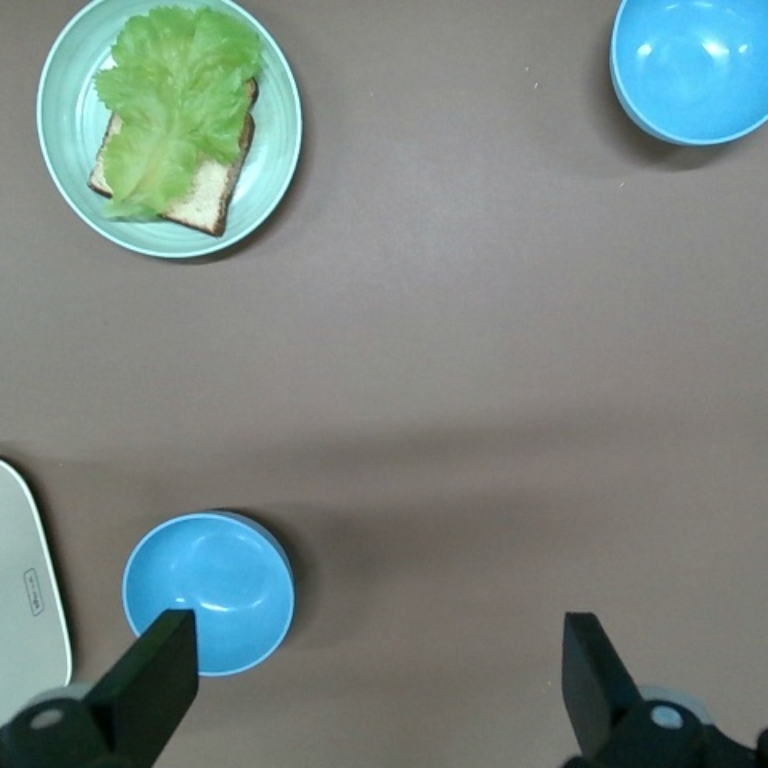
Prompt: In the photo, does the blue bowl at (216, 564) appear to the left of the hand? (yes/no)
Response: Yes.

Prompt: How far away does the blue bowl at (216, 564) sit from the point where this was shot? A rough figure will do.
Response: 527 mm.

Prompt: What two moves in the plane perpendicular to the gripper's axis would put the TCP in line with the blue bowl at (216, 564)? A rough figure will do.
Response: 166 mm to the left, then 117 mm down.

